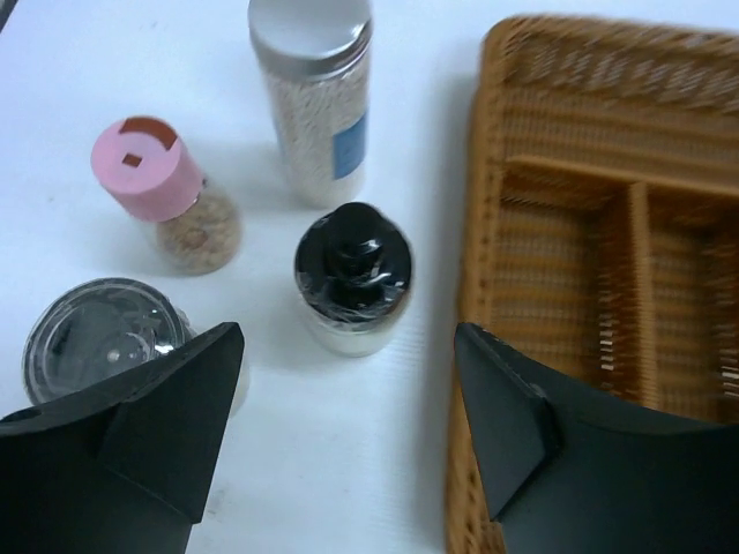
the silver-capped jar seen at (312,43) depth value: 20.3 centimetres
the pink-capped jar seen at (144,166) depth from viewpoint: 22.9 centimetres
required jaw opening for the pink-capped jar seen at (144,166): 4.4 centimetres
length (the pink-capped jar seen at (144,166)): 11.4 centimetres
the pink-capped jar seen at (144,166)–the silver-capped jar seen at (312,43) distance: 10.5 centimetres
